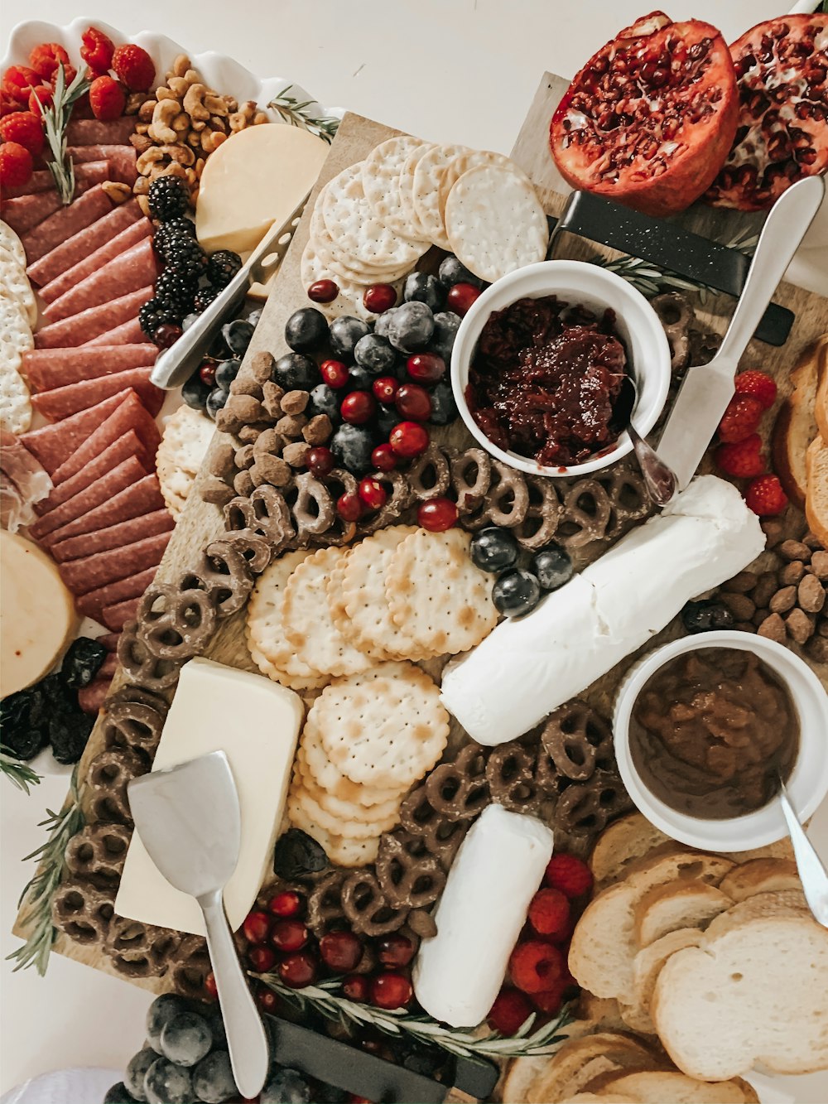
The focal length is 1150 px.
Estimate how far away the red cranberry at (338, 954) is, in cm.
57.4
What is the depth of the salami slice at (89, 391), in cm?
66.8
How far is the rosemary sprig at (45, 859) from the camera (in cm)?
58.3
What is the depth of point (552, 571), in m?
0.563
